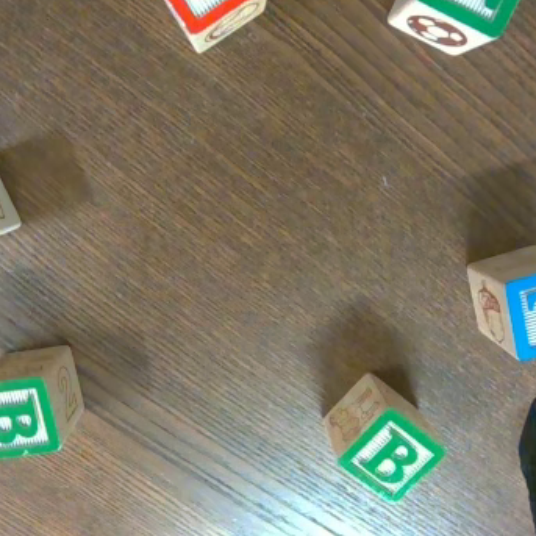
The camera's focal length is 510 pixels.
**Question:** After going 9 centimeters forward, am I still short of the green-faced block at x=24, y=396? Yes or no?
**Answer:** No.

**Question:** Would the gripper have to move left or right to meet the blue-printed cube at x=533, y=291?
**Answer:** Right.

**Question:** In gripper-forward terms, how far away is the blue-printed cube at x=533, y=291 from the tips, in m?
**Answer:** 0.081 meters.

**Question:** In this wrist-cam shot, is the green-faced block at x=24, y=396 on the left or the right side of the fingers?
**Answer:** Left.

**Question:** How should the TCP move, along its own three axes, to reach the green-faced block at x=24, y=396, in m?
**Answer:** Left by 0.078 meters, down by 0.052 meters, forward by 0.071 meters.

